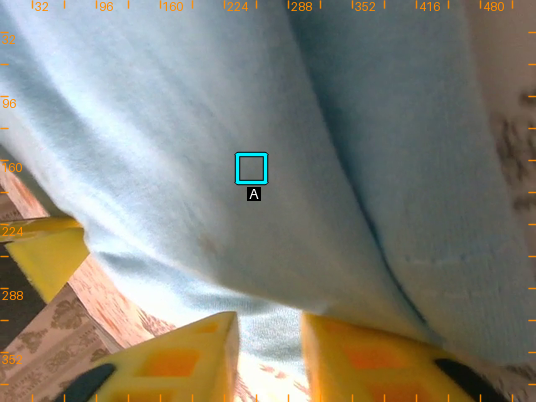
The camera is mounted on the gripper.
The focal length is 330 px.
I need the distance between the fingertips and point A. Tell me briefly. Distance from the fingertips to point A: 4.5 cm.
